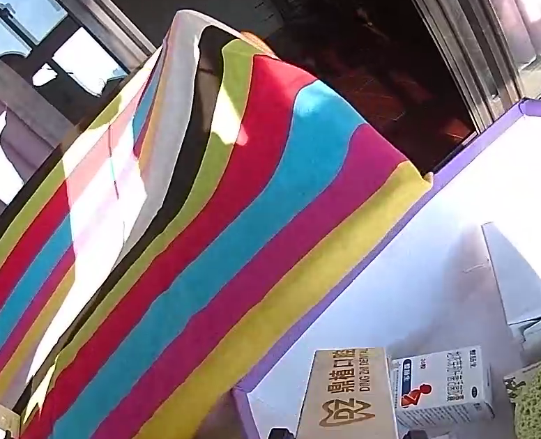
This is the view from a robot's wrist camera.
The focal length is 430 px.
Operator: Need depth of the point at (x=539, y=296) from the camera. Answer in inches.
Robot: 8
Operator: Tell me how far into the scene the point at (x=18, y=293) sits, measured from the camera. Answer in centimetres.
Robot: 60
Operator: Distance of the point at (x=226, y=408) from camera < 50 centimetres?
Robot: Yes.
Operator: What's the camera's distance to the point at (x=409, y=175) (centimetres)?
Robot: 23
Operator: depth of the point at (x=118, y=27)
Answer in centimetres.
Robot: 70
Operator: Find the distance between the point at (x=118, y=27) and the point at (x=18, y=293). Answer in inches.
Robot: 19
